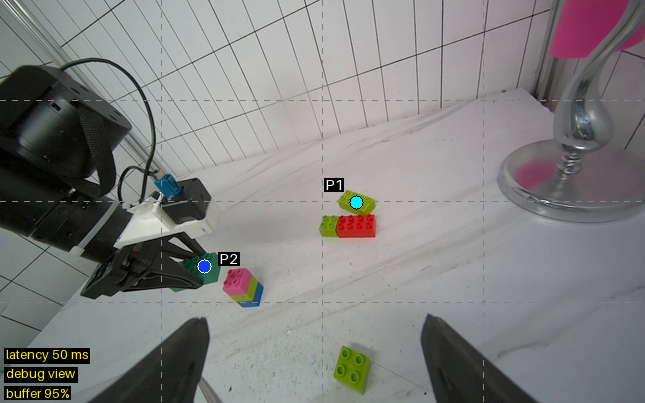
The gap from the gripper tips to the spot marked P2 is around twenty-five centimetres.
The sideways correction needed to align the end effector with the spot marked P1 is eight centimetres right.
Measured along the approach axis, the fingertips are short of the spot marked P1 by thirty-two centimetres.
